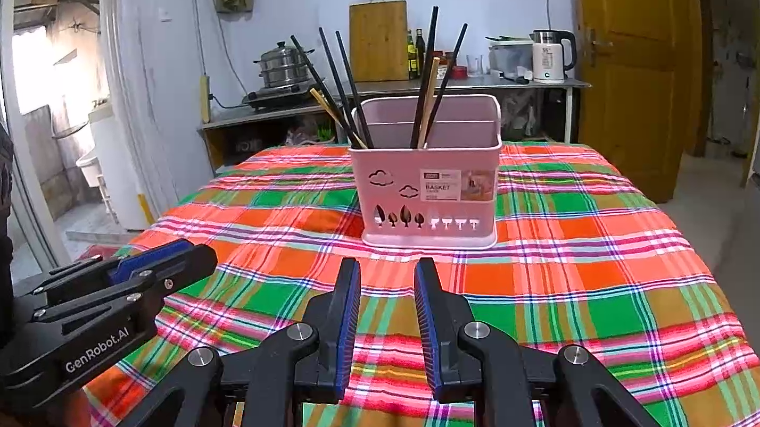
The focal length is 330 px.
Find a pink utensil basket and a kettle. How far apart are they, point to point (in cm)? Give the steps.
Pink utensil basket: at (432, 197), depth ~ 32.0 cm
Kettle: at (547, 51), depth ~ 120.0 cm
Difference across the image ~ 88.4 cm
Depth difference = 120.0 - 32.0 = 88.0 cm
Straight-line distance = sqrt(difference across the image**2 + depth difference**2) = sqrt(88.4**2 + 88.0**2) = 124.7 cm
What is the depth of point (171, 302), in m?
0.28
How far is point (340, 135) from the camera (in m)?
1.42
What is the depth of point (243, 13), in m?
1.64
